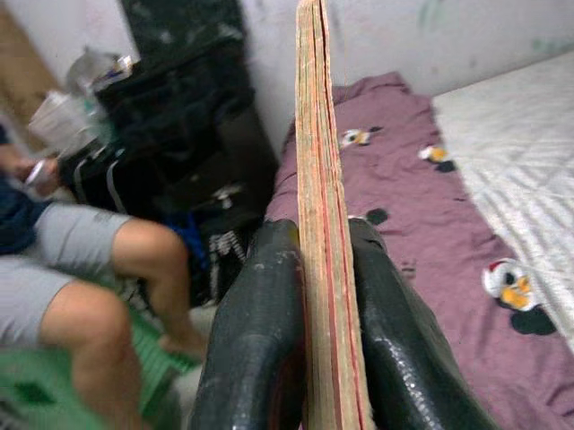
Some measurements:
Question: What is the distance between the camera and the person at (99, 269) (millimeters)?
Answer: The camera is 881 mm from the person at (99, 269).

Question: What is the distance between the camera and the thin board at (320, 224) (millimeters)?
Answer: The camera is 80 mm from the thin board at (320, 224).

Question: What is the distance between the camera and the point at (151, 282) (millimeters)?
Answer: The camera is 921 mm from the point at (151, 282).

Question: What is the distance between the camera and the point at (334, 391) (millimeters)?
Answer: The camera is 62 mm from the point at (334, 391).

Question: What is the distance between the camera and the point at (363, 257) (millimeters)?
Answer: The camera is 76 mm from the point at (363, 257).

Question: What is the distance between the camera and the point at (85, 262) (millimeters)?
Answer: The camera is 870 mm from the point at (85, 262).

